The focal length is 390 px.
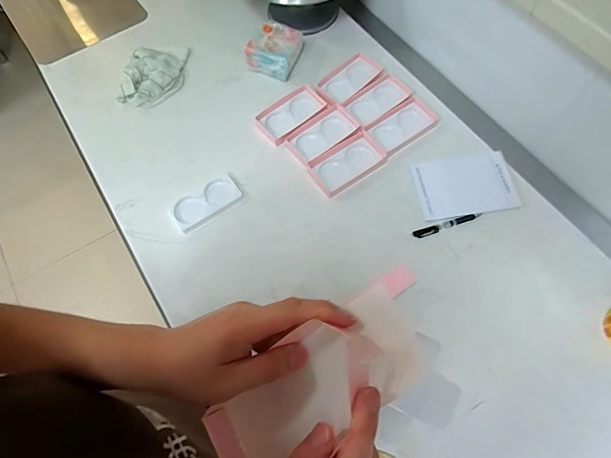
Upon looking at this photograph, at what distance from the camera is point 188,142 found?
82.5 centimetres

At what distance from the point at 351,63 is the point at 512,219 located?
0.490m

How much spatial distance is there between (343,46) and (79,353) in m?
0.883

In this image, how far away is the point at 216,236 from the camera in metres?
0.758

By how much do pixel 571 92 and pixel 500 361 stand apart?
0.514m

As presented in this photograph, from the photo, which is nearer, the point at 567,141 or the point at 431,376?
the point at 431,376

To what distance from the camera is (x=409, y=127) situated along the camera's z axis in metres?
0.834

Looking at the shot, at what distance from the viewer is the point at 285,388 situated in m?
0.320

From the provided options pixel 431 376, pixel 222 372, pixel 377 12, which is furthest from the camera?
pixel 377 12

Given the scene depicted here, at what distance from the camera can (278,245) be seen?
0.758 meters

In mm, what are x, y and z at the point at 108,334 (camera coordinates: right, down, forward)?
(-160, 86, 317)

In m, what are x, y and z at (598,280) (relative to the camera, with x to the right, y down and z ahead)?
(0.517, 0.092, 0.689)

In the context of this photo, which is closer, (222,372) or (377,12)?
(222,372)

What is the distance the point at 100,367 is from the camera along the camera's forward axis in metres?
0.291

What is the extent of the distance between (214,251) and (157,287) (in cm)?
12.6

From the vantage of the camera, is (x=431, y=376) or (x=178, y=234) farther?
(x=178, y=234)

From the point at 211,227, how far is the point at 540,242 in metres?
0.615

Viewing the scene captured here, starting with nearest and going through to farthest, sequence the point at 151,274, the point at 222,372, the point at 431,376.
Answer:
the point at 222,372
the point at 431,376
the point at 151,274

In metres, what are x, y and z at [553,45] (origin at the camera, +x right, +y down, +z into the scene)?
(0.449, -0.332, 0.708)

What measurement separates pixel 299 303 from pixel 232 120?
2.099ft

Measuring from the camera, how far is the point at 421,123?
2.743ft

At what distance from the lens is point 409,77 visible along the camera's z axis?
2.889ft

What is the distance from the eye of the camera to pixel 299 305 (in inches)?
11.39
